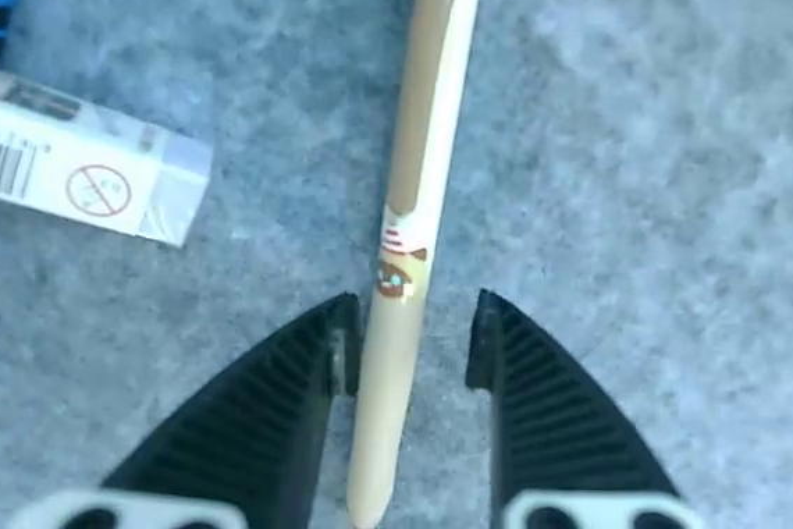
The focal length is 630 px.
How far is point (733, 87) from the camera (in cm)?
11.6
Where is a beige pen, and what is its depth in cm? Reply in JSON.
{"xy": [427, 112], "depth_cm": 11.0}
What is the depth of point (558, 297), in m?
0.13
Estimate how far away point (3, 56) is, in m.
0.12
